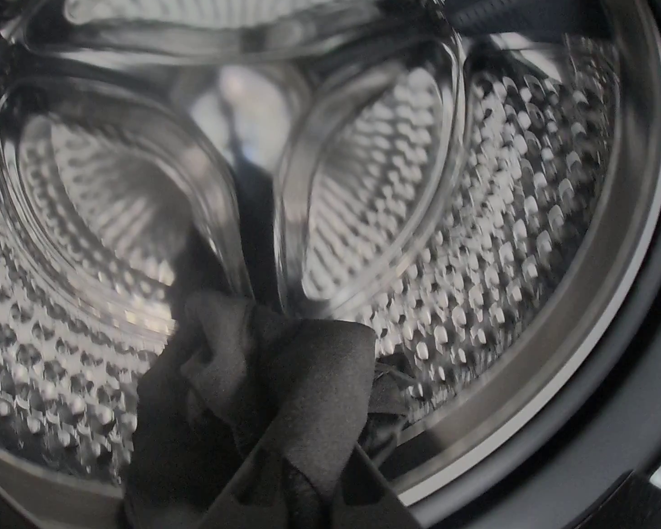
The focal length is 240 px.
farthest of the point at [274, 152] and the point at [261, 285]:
the point at [261, 285]
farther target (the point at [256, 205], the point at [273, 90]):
the point at [256, 205]
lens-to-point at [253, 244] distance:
8.6 inches
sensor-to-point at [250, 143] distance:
6.7 inches
